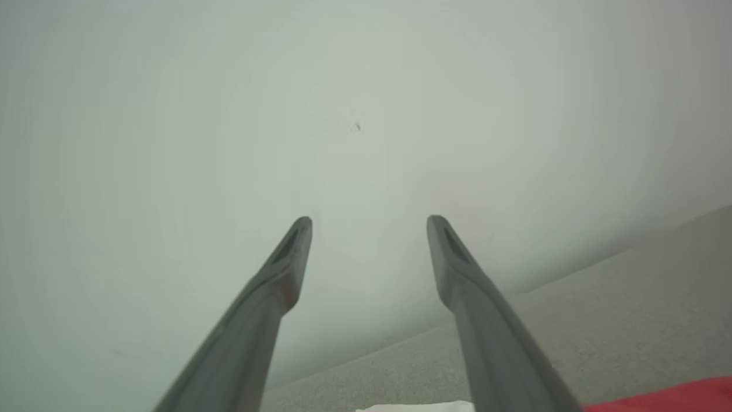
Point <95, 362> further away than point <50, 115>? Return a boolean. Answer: true
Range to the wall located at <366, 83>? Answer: around 14.2in
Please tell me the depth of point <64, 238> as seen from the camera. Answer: around 13.2in
